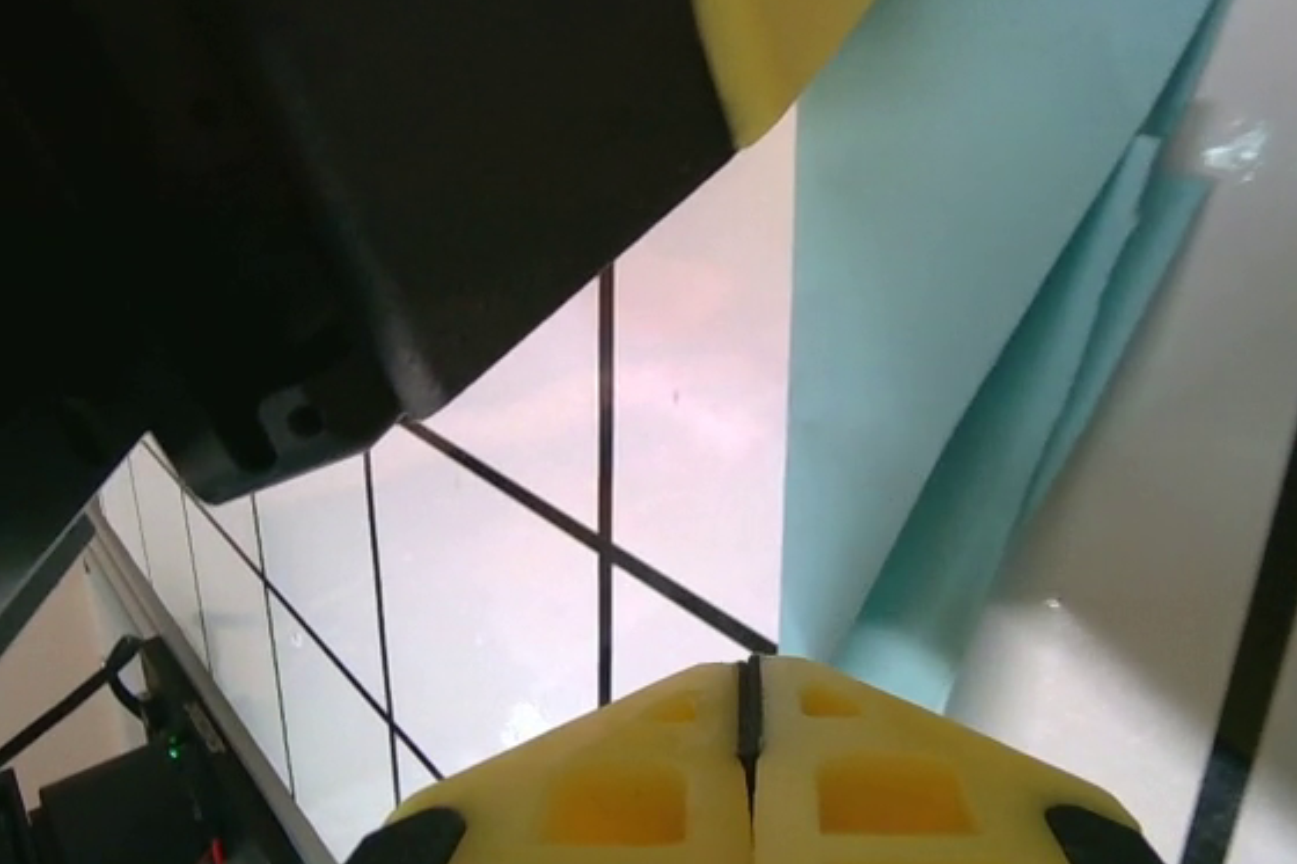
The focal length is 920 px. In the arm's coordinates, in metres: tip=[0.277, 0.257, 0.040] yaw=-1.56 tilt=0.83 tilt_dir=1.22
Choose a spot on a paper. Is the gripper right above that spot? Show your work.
Paper: pixel (966, 272)
Spot straight below the gripper: (920, 617)
Offset right in the picture: about 0.006 m
Offset up in the picture: about 0.043 m
Picture right, in the arm's axes = (cos(yaw), sin(yaw)) = (cos(-1.56), sin(-1.56)) = (0.011, -1.000)
Picture up, in the arm's axes = (-sin(yaw), cos(yaw)) = (1.000, 0.011)
Move = offset right * picture right + offset up * picture up = 0.006 * (0.011, -1.000) + 0.043 * (1.000, 0.011) = (0.043, -0.006) m
New position = tip + move = (0.277, 0.257) + (0.043, -0.006) = (0.320, 0.251) m
Length of the move = sqrt(0.043^2 + (-0.006)^2) = 0.043 m
Lined up (within 0.02 m)? 0.043 >= 0.02, so no
